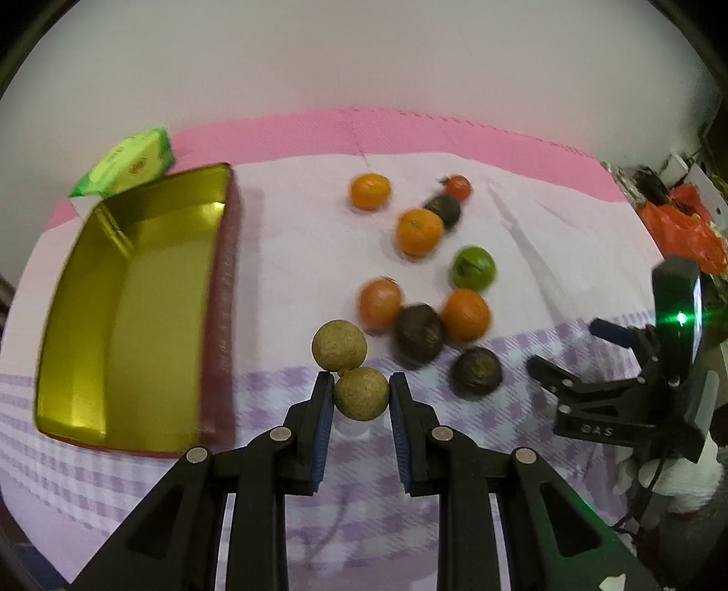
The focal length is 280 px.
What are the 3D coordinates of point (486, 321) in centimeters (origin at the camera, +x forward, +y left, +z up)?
(18.0, -8.5, -0.8)

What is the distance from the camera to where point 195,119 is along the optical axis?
0.311 m

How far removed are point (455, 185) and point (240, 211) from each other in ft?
0.700

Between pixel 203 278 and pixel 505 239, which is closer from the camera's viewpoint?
pixel 203 278

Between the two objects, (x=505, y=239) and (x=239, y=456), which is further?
(x=505, y=239)

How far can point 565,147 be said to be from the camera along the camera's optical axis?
1.412ft

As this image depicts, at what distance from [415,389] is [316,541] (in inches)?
4.76

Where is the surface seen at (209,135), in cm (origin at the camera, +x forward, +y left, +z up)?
(32.0, 23.5, 26.7)

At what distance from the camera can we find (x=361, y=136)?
327 mm

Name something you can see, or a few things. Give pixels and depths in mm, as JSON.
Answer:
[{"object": "longan", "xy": [360, 392], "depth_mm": 107}]

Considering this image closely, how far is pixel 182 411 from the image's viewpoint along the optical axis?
155mm

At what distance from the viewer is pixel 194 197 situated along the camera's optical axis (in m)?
0.221

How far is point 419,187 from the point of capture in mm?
282

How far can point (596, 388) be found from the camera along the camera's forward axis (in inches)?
5.13

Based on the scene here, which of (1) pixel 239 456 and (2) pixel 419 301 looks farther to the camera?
(2) pixel 419 301

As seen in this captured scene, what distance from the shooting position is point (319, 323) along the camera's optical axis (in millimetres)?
196

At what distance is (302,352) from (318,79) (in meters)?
0.396

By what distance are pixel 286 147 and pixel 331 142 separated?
0.058 m
